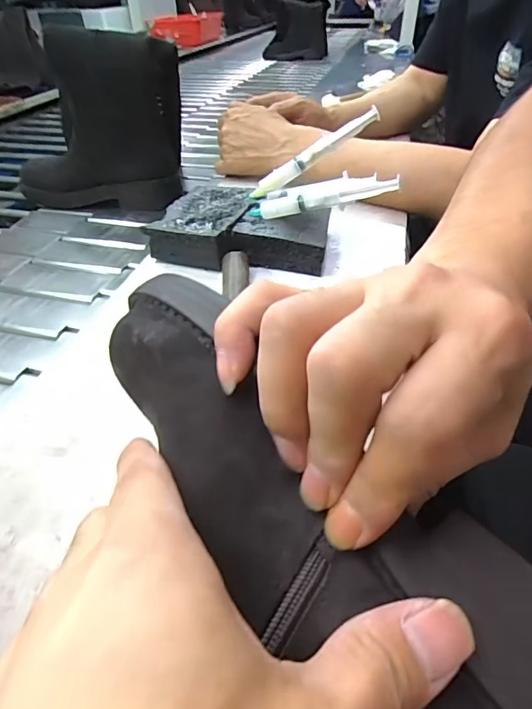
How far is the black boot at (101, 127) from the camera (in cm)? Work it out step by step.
Edge pixels: (81, 27), (81, 208)
True size ~ 26.7 cm
Size in pixels = 208 - 27 = 181 px
Focal length ~ 440 px
Distance from the camera = focal length * true size / size in pixels = 440 * 26.7 / 181 = 64.9 cm
